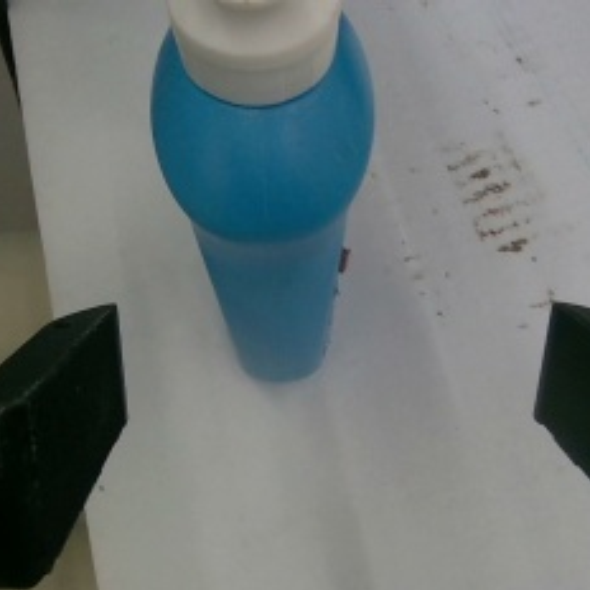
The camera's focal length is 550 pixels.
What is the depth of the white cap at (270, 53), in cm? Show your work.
Actual size ≈ 3.0 cm
Edge pixels: (181, 53), (334, 53)
Size in pixels = 334 − 181 = 153 px
Depth = focal length × actual size ÷ size in pixels = 550 × 3.0 ÷ 153 = 10.8 cm
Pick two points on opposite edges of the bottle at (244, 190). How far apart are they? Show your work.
Actual size ≈ 4.2 cm
Edge pixels: (171, 190), (357, 190)
Size in pixels = 357 − 171 = 186 px
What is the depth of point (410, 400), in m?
0.262
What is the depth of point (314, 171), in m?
0.117
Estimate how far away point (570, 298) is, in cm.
27.7
